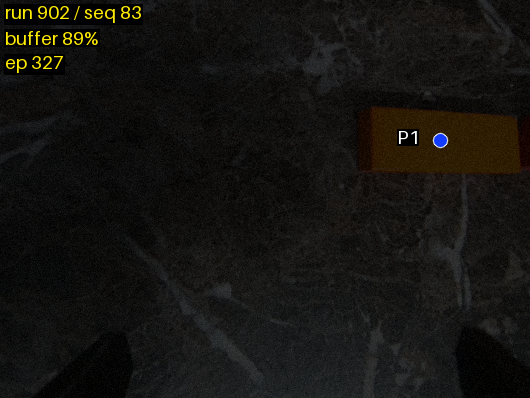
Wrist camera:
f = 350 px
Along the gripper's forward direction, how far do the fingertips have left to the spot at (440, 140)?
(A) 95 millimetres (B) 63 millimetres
A
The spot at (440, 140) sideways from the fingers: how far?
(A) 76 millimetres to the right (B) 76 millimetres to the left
A
